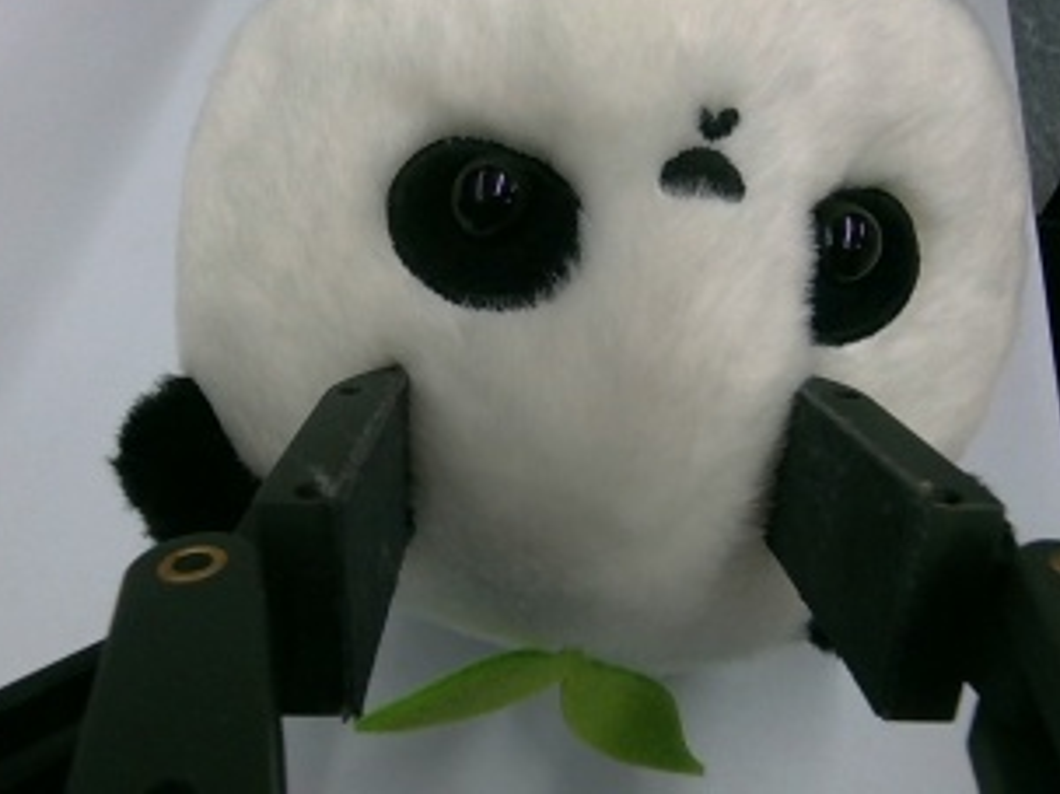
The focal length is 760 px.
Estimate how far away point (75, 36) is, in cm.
24.0
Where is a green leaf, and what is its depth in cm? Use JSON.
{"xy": [620, 715], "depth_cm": 14.0}
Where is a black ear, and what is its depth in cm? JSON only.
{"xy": [190, 484], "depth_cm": 10.4}
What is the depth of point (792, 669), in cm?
15.9
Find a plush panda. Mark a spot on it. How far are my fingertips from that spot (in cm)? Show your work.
Where the fingertips would meet: pixel (585, 424), depth: about 11.4 cm
Plush panda: pixel (617, 187), depth: about 8.8 cm
Forward = object depth - fingertip depth = 8.8 - 11.4 = -2.6 cm
Right of the fingertips: about 0.2 cm
Down from the fingertips: about -2.9 cm
Straight-line distance = sqrt(forward^2 + right^2 + down^2) = sqrt((-2.6)^2 + 0.2^2 + (-2.9)^2) = 3.9 cm
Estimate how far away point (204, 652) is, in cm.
5.3
